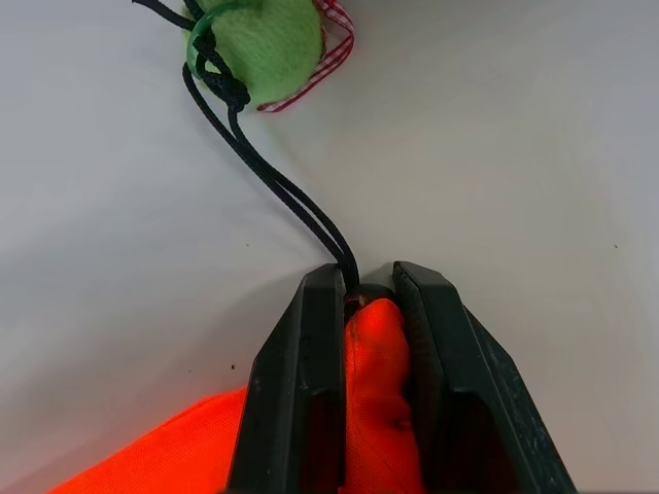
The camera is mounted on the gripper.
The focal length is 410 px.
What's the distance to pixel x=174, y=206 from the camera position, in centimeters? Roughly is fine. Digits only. 11
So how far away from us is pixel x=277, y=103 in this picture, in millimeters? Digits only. 115
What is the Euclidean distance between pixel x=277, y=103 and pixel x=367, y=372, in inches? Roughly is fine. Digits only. 3
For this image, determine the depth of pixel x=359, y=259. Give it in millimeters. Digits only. 104
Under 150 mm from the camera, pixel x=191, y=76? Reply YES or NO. YES
